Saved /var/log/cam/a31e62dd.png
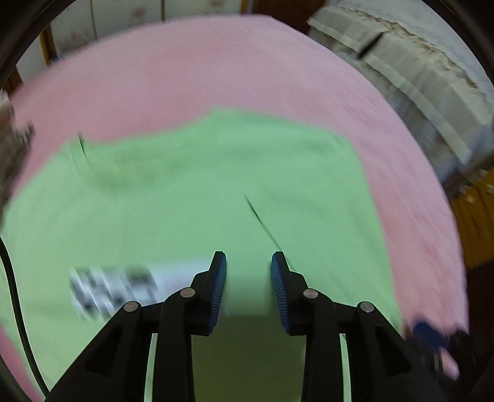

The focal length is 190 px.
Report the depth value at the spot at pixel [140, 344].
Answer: 5.0 centimetres
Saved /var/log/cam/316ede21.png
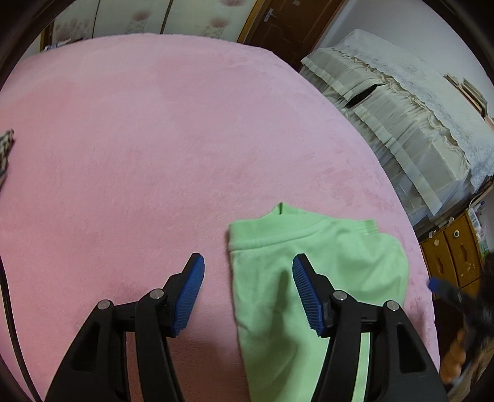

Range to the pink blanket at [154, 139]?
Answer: 21.6 centimetres
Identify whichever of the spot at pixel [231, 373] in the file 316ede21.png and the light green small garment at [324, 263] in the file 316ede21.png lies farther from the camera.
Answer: the light green small garment at [324, 263] in the file 316ede21.png
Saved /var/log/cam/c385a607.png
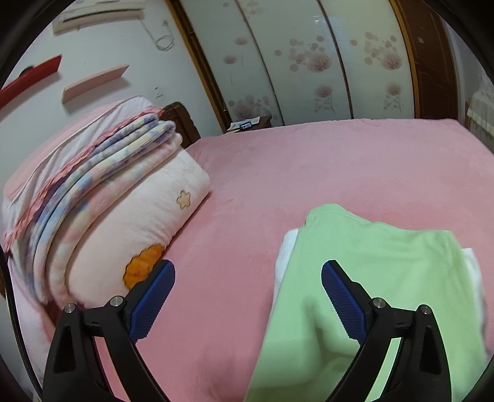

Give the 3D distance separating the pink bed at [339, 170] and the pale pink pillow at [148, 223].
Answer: 70.5 centimetres
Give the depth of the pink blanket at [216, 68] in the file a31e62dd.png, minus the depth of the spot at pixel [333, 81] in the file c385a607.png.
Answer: -109.5 centimetres
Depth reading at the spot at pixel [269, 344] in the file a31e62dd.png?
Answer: 10.2 centimetres
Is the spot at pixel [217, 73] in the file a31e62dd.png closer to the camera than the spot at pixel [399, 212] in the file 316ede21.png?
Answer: yes
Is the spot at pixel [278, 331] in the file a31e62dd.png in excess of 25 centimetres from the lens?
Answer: no
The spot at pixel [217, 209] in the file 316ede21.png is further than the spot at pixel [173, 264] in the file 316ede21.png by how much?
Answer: 4.5 centimetres
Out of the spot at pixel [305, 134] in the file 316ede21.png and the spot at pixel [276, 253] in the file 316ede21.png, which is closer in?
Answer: the spot at pixel [276, 253] in the file 316ede21.png
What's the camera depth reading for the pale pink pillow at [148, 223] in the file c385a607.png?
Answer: 51.9 centimetres
